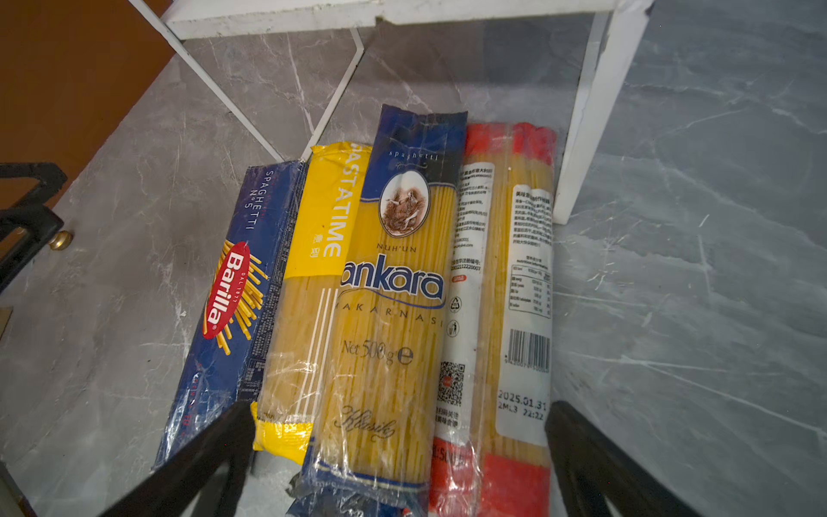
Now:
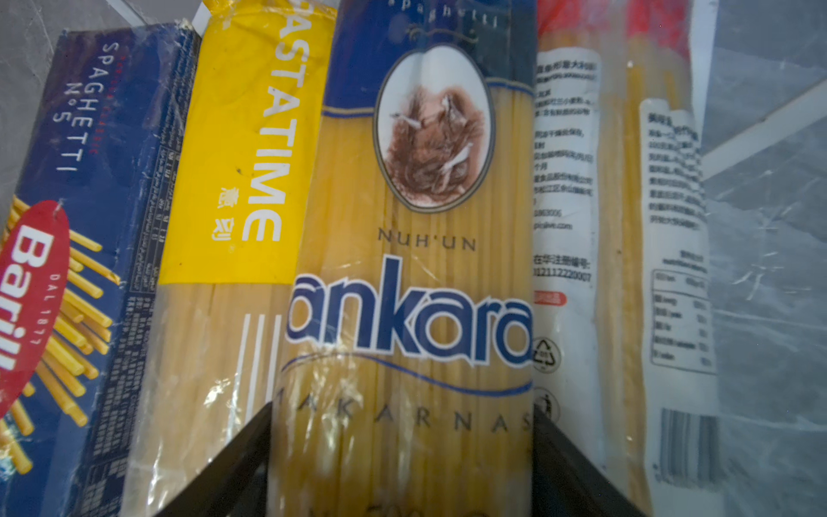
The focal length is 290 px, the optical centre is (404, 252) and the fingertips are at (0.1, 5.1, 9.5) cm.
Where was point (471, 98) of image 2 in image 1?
[420, 192]
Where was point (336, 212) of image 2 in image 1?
[362, 239]
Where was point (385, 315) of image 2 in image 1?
[377, 275]
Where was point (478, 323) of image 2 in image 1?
[414, 279]
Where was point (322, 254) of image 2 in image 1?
[355, 254]
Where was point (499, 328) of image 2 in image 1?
[423, 282]
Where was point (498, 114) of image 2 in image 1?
[433, 197]
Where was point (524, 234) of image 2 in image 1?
[439, 245]
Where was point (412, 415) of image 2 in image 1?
[385, 311]
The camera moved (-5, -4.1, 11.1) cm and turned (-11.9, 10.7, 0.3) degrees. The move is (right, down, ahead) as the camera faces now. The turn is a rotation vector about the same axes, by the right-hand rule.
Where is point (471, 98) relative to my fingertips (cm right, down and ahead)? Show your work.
Match in image 1: (420, 192)
Lens distortion: small
With the camera's turn undone = (420, 192) rotated by (11.9, -10.7, -0.3) degrees = (364, 125)
Shift in x = 364 - 471 = -107 px
Pixels from centre = 364 - 404 = -40 px
Depth = (focal length × move right - pixels from centre × move ahead) / shift = (290 × (-5) - (-40) × 11.1) / (-107) = (-1450 - (-444)) / (-107) = -1006 / (-107) = 9.4 cm
Right of the camera ≈ 2.2 cm
Down from the camera ≈ -4.7 cm
From the fingertips = (right, down, depth) - fingertips = (2.2, -4.7, 9.4) - (0.1, 5.1, 9.5) = (2.1, -9.8, -0.1) cm
Would closing now pinch that exact spot? no
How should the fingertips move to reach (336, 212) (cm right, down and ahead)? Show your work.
Match in image 1: (362, 239)
Lens distortion: small
With the camera's turn undone = (362, 239) rotated by (11.9, -10.7, -0.3) degrees = (302, 175)
Shift in y = 175 - 212 = -37 px
Pixels from centre = 175 - 252 = -77 px
Depth = (focal length × move down - pixels from centre × move ahead) / shift = (290 × (-4.1) - (-77) × 11.1) / (-37) = (-1189 - (-854.7)) / (-37) = -334.3 / (-37) = 9.0 cm
Right of the camera = (x - centre x) × depth / focal length = (336 - 404) × 9.0 / 290 = -2.1 cm
Down from the camera = (y - centre y) × depth / focal length = (212 - 252) × 9.0 / 290 = -1.2 cm
From the fingertips = (right, down, depth) - fingertips = (-2.1, -1.2, 9.0) - (0.1, 5.1, 9.5) = (-2.2, -6.3, -0.5) cm
Would closing now pinch that exact spot? no
